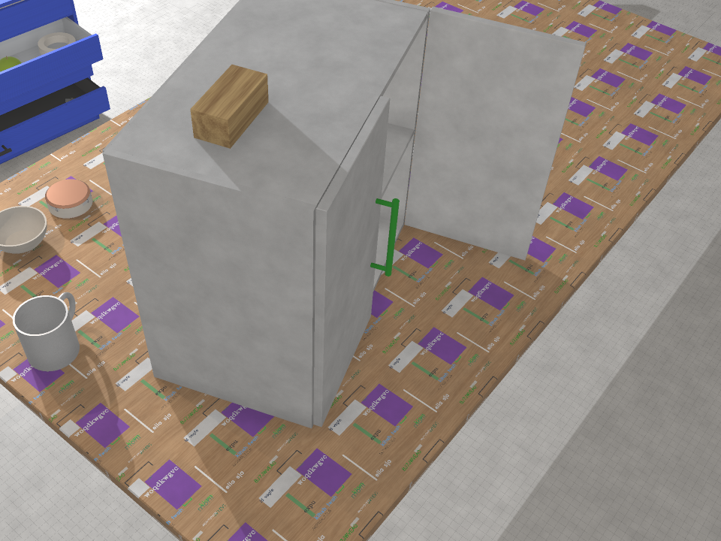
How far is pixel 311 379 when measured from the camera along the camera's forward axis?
3.966 feet

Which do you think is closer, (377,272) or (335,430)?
(335,430)

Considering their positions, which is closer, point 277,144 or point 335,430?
point 277,144

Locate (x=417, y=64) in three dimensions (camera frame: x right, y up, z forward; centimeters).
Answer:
(9.5, 34.1, 136.0)

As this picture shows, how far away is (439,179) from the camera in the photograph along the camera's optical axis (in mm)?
1519

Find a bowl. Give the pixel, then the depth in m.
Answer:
(21, 228), 1.566 m

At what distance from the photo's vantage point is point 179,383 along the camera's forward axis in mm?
1345

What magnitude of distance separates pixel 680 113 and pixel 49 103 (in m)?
1.934

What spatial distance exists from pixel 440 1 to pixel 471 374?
49.25 inches

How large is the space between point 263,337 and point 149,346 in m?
0.229

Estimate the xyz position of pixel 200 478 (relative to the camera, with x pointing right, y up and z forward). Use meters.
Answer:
(-0.240, -0.312, 1.236)

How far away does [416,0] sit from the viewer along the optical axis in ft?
7.361

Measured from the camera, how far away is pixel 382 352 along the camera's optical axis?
141.5cm

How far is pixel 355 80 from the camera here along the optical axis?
1150 millimetres

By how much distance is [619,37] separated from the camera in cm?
216.2

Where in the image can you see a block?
(230, 106)

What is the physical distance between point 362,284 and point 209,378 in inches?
11.17

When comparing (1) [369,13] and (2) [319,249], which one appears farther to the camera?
(1) [369,13]

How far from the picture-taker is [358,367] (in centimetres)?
139.1
